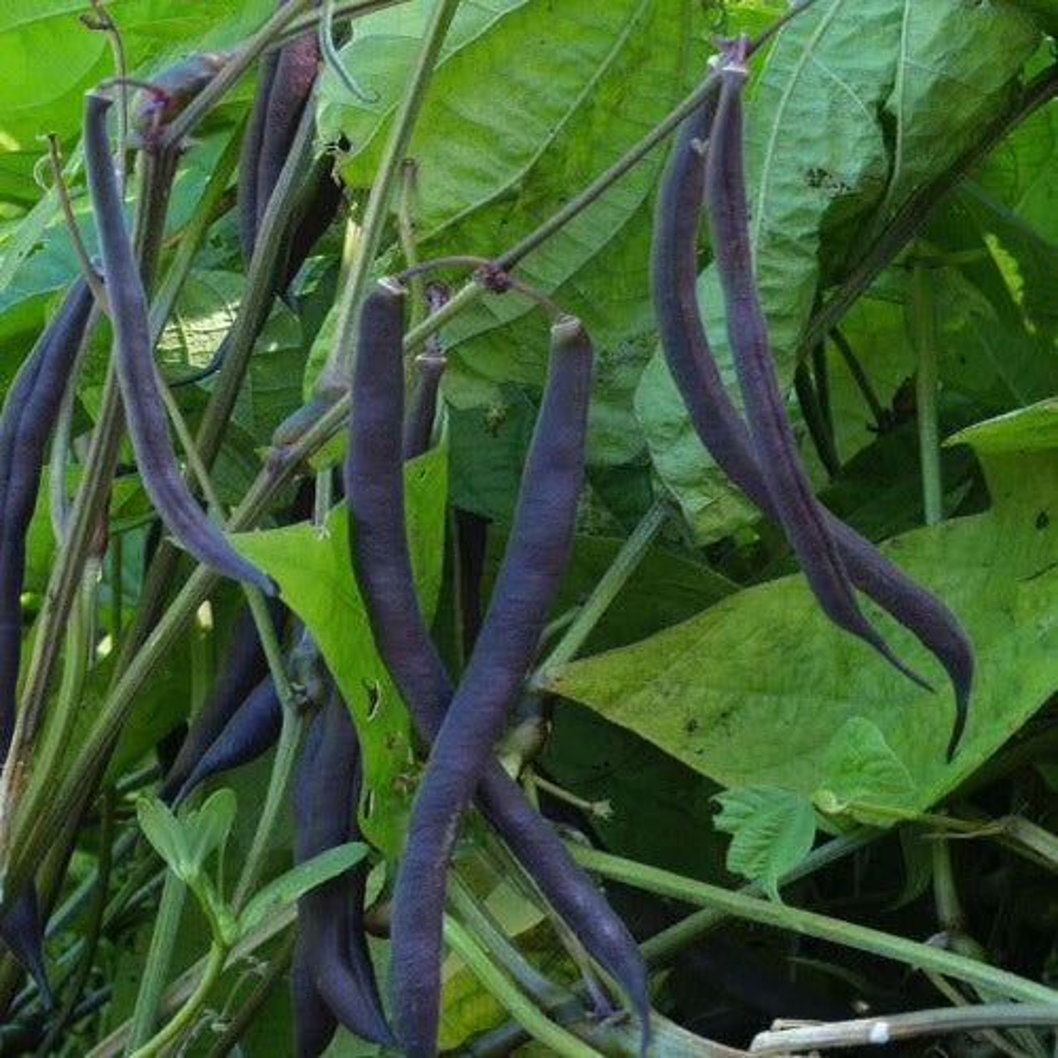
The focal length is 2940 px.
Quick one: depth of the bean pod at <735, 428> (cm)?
58.0 cm
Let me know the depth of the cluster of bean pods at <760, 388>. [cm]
55.2 cm
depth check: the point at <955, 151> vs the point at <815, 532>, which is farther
the point at <955, 151>
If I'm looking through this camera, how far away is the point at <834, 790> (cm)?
63.3 cm
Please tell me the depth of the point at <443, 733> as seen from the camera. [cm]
57.9 cm
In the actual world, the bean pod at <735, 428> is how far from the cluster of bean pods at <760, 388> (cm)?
2.9 cm
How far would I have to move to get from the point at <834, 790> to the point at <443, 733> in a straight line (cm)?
10.0 cm
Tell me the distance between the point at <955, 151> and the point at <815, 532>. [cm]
19.5 cm
